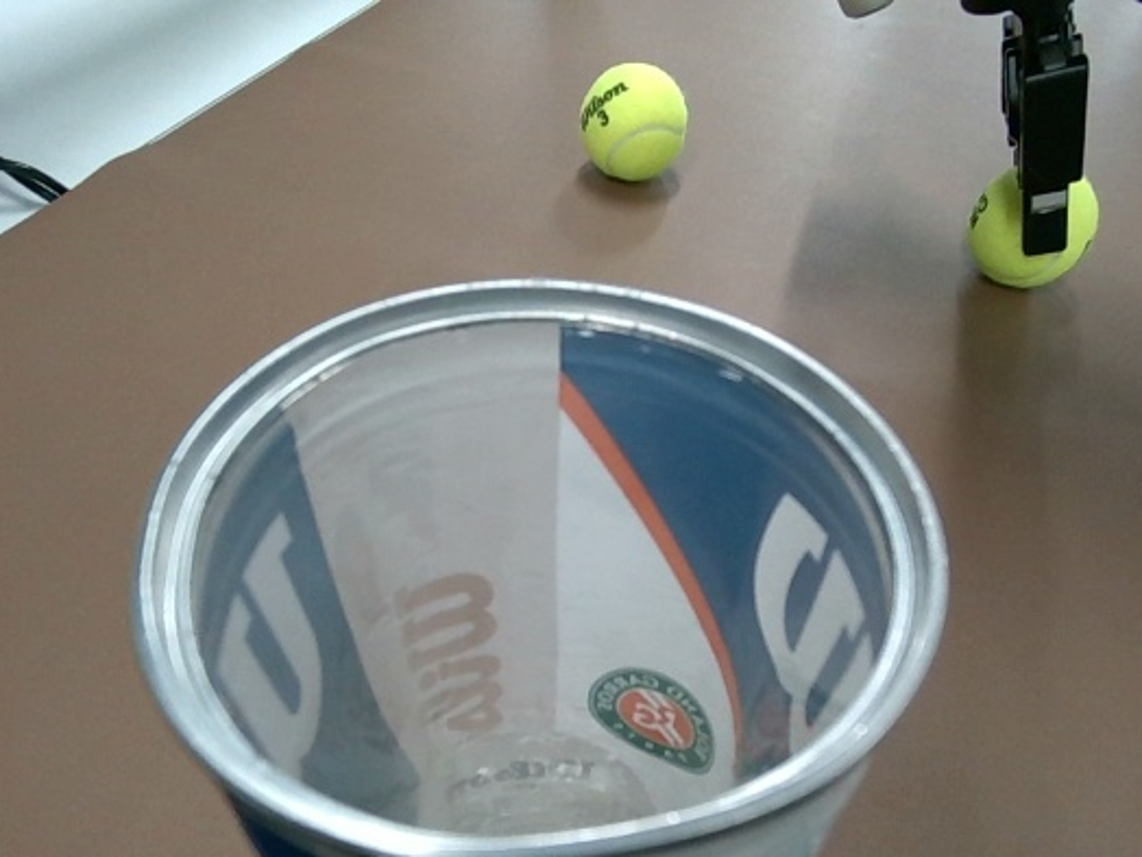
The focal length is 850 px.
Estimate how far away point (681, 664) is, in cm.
14.5
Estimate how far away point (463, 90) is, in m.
0.61
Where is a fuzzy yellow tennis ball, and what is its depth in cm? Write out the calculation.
Location: (637, 107)
Endpoints: (634, 64), (634, 179)
Size in the image = 179 − 64 = 115 px
Physical size ≈ 6.6 cm
Distance = focal length × physical size ÷ size in the image = 850 × 6.6 ÷ 115 = 48.8 cm
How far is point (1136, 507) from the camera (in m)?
0.38
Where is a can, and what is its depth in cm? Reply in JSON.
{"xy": [543, 583], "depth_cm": 14.0}
